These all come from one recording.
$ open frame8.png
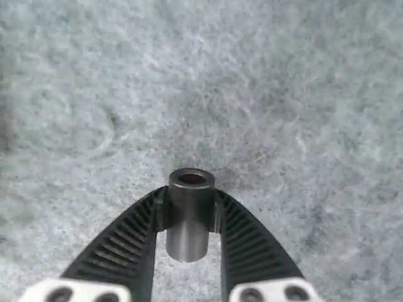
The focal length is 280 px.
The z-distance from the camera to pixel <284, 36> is 111 mm.
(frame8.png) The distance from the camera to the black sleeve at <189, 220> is 112 mm.
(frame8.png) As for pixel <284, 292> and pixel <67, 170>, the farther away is pixel <67, 170>.
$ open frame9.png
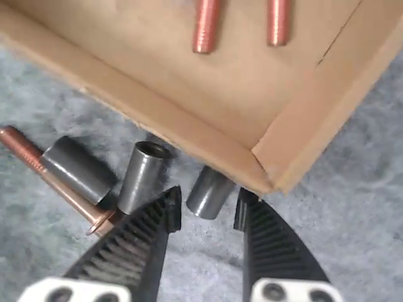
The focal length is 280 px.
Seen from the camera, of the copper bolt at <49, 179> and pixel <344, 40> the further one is the copper bolt at <49, 179>.
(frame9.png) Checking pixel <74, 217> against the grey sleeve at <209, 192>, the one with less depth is the grey sleeve at <209, 192>.
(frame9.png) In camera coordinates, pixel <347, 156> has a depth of 143 mm.
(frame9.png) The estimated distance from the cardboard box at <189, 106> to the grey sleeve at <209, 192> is 43 mm.
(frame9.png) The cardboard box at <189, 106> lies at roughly 137 mm from the camera.
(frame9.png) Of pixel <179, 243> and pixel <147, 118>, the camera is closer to pixel <147, 118>.
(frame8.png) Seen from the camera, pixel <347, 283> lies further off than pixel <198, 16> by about 28 mm.
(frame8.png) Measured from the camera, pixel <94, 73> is 119 mm away.
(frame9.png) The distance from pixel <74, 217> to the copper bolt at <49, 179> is 28 mm.
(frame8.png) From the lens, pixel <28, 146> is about 128 mm away.
